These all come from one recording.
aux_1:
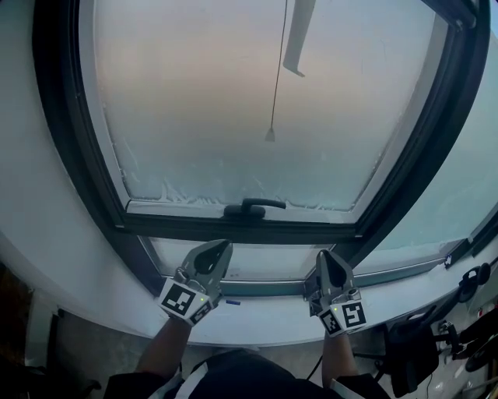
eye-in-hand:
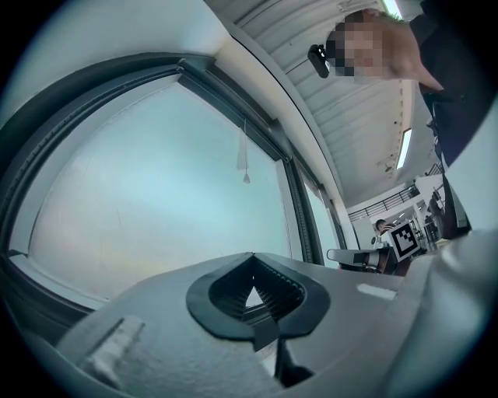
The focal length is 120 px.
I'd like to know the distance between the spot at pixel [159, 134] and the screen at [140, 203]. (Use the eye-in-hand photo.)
0.197 meters.
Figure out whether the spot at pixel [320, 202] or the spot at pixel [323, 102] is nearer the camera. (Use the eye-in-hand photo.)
The spot at pixel [323, 102].
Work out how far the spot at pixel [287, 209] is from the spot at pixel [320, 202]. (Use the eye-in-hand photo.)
1.390 meters.
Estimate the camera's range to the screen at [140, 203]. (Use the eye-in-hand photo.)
0.179 meters.
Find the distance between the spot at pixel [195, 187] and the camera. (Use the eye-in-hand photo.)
0.288 meters.
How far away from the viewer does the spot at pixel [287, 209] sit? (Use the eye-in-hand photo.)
0.607 meters.
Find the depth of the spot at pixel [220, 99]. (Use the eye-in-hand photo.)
0.436 meters.
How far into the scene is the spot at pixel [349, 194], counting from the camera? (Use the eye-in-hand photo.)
2.978 meters.
